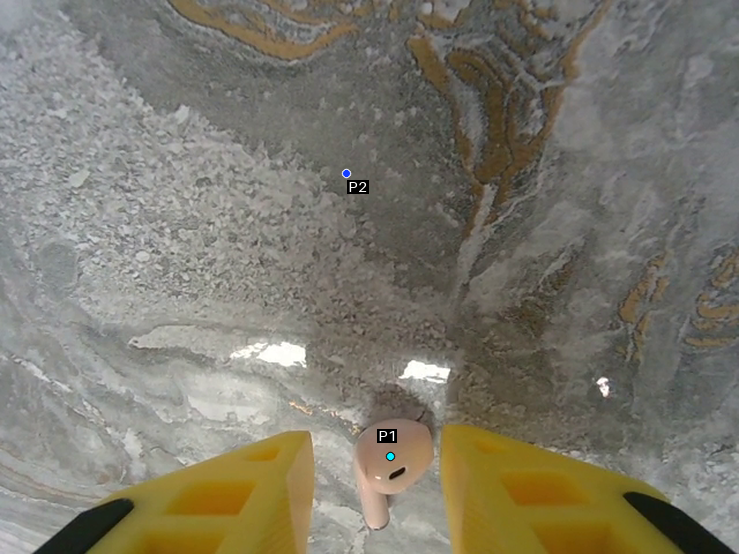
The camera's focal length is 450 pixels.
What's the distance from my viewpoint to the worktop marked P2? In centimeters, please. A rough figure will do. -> About 8 centimeters
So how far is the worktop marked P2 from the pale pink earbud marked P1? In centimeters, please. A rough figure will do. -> About 6 centimeters
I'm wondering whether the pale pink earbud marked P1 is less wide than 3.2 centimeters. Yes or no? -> Yes
